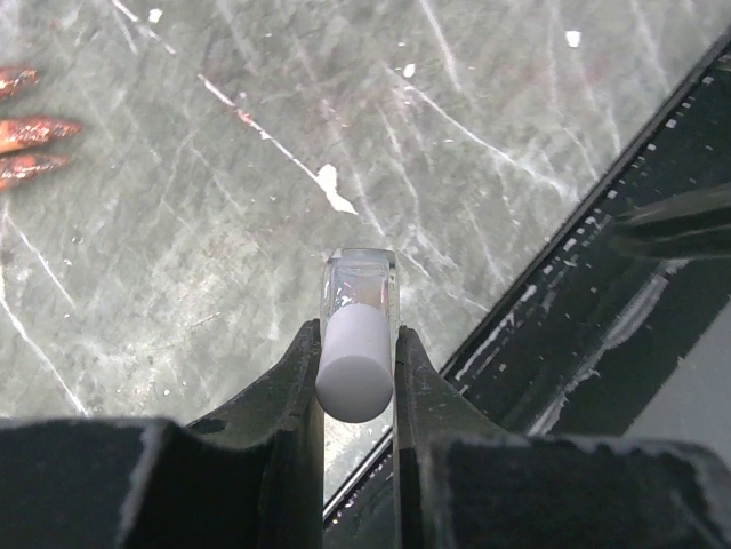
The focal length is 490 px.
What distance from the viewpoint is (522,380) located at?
0.31m

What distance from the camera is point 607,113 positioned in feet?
1.00

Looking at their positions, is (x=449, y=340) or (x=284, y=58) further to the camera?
(x=449, y=340)

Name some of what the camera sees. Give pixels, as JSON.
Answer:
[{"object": "small clear bottle", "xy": [359, 287]}]

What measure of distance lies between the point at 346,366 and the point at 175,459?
0.06 meters

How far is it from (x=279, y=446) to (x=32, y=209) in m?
0.27

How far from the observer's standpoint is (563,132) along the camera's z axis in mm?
302

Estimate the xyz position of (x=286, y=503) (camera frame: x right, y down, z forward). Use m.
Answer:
(-0.010, 0.030, 0.065)

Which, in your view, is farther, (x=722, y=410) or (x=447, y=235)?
(x=722, y=410)

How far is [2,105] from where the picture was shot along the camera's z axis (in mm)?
266

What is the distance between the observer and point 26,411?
28.0cm

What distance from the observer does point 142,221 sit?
10.97 inches

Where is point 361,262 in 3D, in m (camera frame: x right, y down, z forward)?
(-0.001, -0.003, 0.138)

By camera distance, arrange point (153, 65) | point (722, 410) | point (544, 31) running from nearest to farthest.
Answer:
point (153, 65), point (544, 31), point (722, 410)

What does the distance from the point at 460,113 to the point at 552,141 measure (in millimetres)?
61

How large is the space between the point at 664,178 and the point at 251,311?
27.3cm

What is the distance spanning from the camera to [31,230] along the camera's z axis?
10.74 inches

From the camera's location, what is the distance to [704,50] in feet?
1.01
